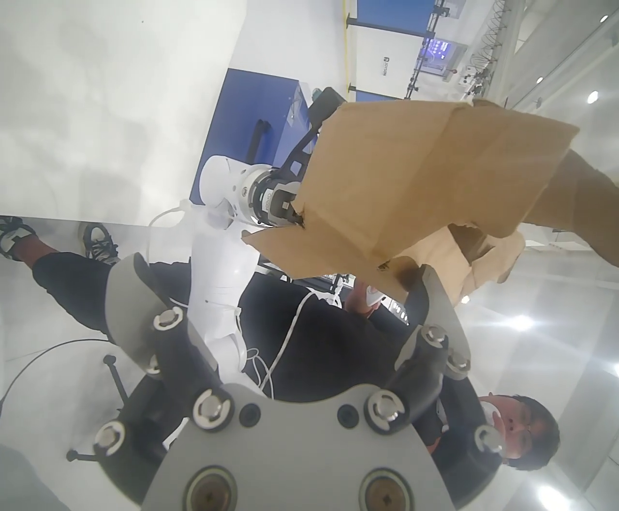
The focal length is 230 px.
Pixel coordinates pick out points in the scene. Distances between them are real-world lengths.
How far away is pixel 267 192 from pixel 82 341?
4.825 ft

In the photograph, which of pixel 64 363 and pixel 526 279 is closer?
pixel 64 363

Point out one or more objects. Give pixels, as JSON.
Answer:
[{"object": "carton", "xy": [411, 178]}]

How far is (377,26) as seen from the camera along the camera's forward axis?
304.7 centimetres

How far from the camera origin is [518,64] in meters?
4.249

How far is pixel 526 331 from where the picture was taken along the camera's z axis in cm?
443.9

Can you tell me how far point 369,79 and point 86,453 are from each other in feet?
19.362

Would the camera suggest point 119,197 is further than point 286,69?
No

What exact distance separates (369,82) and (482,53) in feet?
7.815

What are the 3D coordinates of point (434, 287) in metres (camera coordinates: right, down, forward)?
(0.062, 0.015, 0.106)

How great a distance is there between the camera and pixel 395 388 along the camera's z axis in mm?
68

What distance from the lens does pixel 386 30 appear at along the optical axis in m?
3.053

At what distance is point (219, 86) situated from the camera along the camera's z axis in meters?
0.554

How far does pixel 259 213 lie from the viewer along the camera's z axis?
274 mm

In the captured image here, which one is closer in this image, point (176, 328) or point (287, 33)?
point (176, 328)

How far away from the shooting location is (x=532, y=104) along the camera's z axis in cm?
394.0

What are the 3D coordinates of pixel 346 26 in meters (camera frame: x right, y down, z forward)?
(0.680, -3.355, 3.184)

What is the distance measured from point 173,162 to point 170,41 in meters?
0.222
